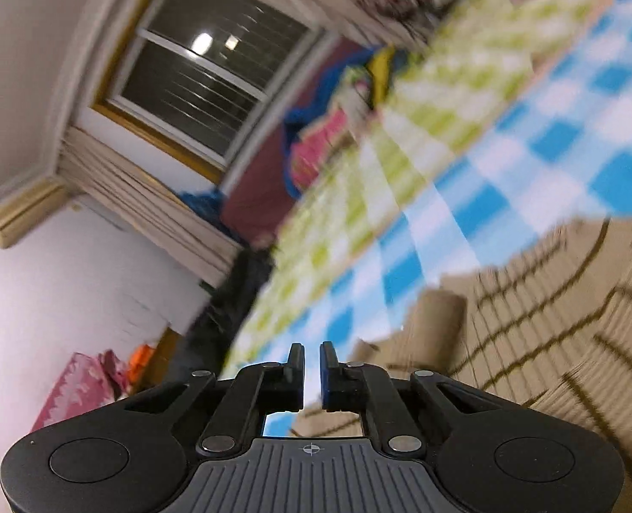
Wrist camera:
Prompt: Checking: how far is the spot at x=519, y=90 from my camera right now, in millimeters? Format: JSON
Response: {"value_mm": 317}

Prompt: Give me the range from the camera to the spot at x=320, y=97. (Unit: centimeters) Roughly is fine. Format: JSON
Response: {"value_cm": 169}

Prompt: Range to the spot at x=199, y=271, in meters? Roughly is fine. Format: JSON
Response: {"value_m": 2.36}

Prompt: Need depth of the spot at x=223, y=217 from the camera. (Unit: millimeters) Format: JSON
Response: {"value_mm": 2370}

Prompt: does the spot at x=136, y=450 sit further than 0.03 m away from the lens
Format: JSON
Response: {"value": true}

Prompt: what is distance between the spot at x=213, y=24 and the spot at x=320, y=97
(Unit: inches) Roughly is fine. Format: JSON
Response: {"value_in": 45}

